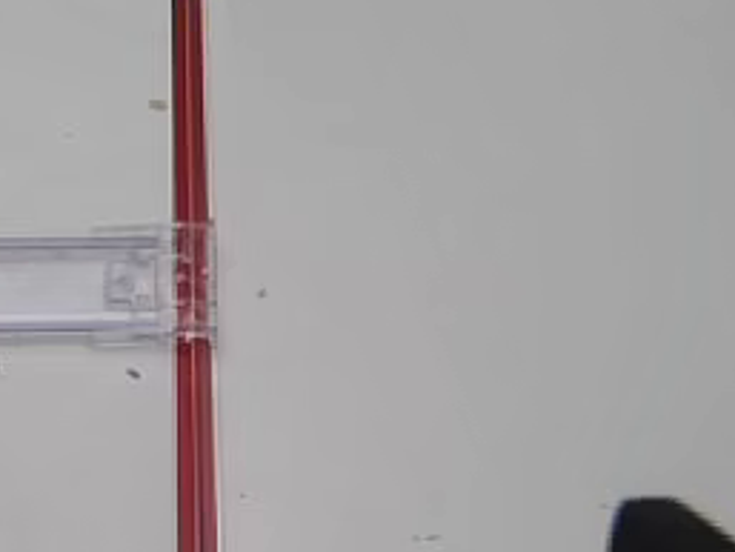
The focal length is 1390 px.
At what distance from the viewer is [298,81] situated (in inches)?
17.36

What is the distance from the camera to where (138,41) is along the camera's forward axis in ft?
1.452

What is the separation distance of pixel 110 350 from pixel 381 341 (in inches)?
2.95

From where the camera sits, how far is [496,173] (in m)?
0.428

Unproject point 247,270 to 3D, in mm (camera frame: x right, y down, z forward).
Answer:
(-34, -2, 398)

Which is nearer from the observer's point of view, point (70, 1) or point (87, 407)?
point (87, 407)

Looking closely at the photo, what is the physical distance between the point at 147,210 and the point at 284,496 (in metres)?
0.098

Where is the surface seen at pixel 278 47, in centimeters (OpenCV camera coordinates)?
(-2.8, -7.4, 44.9)

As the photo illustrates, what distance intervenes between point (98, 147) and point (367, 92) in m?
0.087

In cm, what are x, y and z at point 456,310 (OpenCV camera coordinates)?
(2.4, 1.0, 39.9)

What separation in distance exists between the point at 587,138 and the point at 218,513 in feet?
0.555

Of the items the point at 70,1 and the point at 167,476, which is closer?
the point at 167,476

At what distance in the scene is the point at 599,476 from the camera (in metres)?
0.376

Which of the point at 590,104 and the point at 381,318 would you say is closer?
the point at 381,318

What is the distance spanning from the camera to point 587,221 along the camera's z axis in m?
0.421

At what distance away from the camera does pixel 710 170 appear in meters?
0.438

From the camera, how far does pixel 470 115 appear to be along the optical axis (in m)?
0.441

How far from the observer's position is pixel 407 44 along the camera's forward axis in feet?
1.494

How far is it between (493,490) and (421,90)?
137 millimetres

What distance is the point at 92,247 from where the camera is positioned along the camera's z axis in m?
0.395

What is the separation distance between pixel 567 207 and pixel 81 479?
0.165 meters
